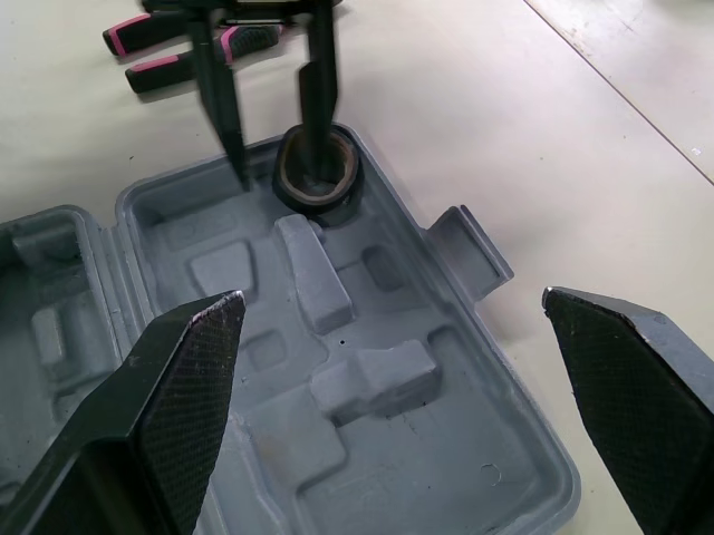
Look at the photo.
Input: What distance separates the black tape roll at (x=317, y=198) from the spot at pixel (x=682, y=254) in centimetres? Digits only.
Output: 18.4
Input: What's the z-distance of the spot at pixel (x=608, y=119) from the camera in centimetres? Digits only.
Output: 26.2
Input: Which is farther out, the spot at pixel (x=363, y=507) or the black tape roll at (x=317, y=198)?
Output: black tape roll at (x=317, y=198)
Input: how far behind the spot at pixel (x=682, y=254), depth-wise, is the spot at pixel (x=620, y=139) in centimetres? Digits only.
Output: 3.7
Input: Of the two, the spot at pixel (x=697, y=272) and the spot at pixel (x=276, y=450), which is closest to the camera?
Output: spot at pixel (x=276, y=450)
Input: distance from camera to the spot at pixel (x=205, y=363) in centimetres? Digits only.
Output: 7.9
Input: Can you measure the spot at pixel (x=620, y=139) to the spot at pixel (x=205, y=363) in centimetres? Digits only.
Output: 26.9
